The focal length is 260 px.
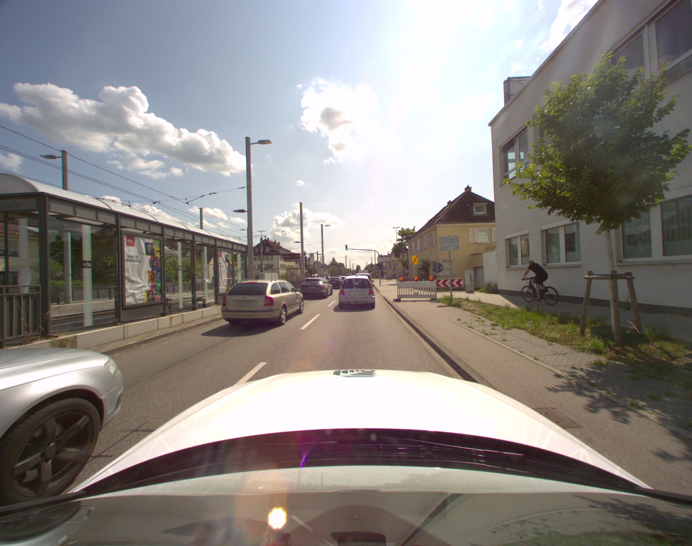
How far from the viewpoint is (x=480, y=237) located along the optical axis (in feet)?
80.7

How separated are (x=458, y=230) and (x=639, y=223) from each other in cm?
1655

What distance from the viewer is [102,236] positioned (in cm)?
751

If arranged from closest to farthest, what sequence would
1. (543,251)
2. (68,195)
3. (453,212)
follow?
1. (68,195)
2. (543,251)
3. (453,212)

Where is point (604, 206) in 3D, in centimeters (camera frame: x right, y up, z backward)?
(466, 118, -475)

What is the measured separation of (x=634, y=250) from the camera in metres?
7.91

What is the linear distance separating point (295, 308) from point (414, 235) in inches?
1171

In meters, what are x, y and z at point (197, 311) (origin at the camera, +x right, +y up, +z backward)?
(-5.18, -1.32, -8.73)

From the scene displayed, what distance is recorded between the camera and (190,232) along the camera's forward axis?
871cm

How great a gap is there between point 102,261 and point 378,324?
34008mm

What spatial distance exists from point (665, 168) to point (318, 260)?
30.7 m

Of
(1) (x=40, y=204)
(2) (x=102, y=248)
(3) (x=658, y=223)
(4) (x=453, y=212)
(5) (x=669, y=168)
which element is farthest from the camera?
(2) (x=102, y=248)

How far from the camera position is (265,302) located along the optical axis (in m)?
7.31

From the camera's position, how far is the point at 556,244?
447 inches

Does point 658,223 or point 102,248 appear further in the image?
point 102,248

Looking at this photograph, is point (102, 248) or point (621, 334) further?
point (102, 248)

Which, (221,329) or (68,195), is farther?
(221,329)

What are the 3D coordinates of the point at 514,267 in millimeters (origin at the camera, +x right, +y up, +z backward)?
(8592, 185, -13585)

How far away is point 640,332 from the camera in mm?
4700

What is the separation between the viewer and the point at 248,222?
13.9 metres

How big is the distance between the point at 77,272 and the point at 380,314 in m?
35.5

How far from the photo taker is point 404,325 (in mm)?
8061

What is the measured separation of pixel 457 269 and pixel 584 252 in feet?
49.2
